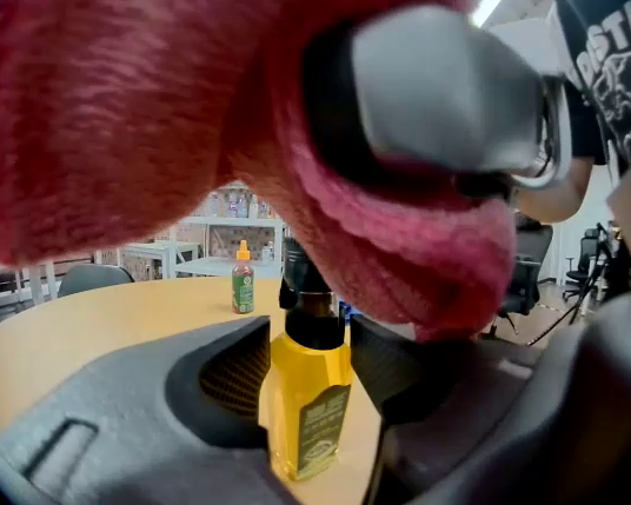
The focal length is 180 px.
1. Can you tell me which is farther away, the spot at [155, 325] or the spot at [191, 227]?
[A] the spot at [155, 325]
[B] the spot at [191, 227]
B
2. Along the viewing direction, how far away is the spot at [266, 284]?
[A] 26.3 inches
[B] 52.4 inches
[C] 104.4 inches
A
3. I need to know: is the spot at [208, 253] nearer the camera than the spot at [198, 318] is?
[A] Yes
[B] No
B
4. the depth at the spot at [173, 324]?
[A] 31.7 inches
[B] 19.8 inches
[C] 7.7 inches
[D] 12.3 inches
D
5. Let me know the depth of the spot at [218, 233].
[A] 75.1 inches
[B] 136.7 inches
A
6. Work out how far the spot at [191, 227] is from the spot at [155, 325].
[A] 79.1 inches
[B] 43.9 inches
A
